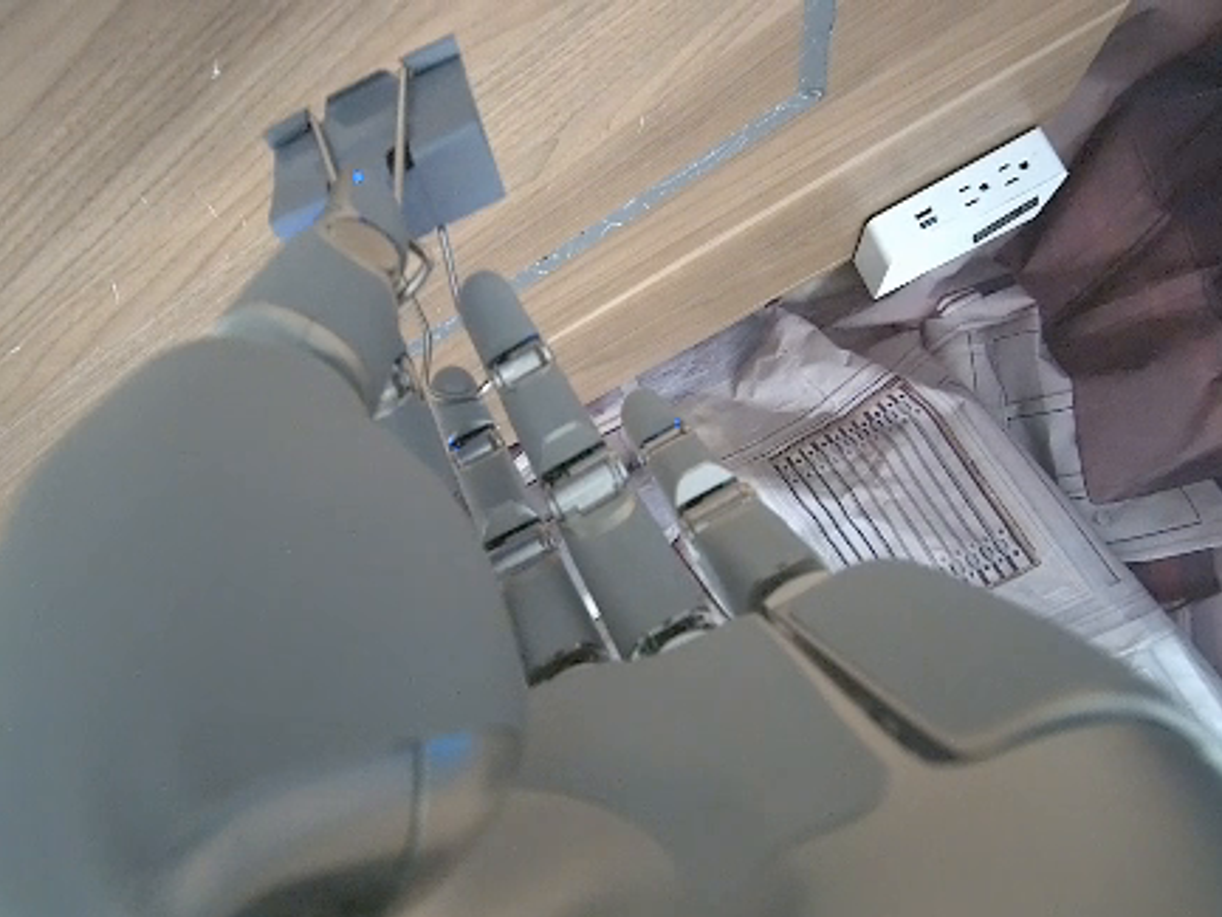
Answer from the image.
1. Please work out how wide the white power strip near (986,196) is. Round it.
About 6 cm, judging by the image.
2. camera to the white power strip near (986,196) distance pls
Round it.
About 52 cm.
